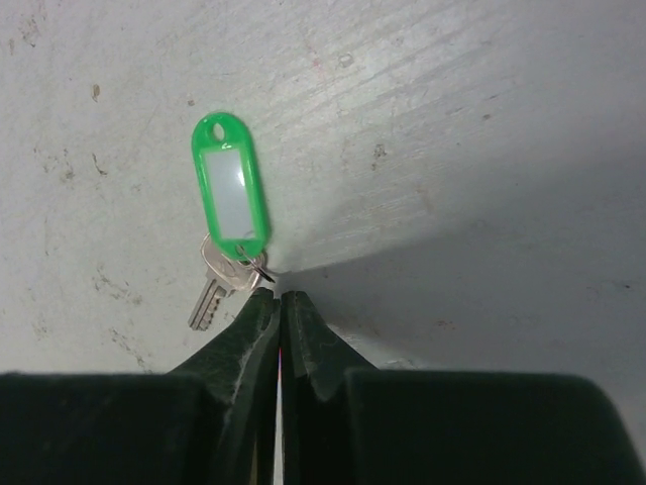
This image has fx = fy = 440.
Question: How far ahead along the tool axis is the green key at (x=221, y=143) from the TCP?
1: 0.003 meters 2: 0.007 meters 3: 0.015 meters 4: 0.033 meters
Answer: 4

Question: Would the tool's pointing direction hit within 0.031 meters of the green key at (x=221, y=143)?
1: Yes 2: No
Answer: 2

